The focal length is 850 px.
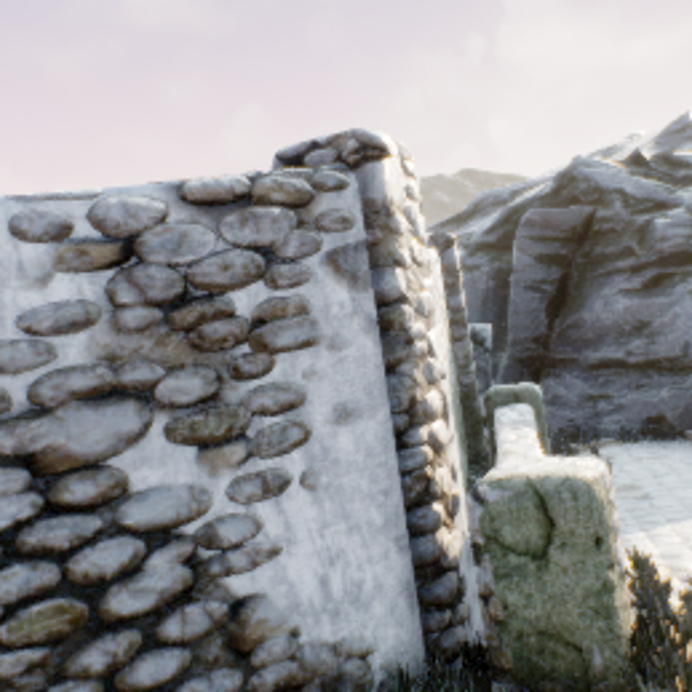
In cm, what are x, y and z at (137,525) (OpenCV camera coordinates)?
(-97, 84, 419)

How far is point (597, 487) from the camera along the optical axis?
446 cm

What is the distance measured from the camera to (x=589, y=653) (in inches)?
173

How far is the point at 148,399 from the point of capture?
423 cm

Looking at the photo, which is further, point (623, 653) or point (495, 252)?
point (495, 252)

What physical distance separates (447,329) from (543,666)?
5.98 m

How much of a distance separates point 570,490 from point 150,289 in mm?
2353

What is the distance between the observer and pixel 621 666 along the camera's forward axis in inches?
173

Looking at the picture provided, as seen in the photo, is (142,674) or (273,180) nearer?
(142,674)

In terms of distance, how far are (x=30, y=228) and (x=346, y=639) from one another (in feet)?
8.55

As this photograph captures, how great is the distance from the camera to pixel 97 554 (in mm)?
4107

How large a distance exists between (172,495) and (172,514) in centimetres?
9

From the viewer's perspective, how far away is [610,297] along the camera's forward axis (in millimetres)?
13481

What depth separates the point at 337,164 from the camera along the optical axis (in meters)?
4.78

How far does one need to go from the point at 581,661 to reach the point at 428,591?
87cm

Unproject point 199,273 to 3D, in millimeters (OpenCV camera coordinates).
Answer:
(-727, -374, 4359)

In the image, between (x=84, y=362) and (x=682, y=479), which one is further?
(x=682, y=479)

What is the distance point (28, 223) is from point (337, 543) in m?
2.23

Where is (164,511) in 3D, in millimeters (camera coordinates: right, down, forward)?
(-859, 786, 4242)

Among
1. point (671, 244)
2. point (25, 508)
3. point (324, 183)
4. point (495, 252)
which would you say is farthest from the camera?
point (495, 252)

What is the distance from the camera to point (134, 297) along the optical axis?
4.23 metres

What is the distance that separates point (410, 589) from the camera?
15.6 feet

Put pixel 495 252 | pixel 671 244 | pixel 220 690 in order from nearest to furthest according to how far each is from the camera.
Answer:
pixel 220 690 < pixel 671 244 < pixel 495 252
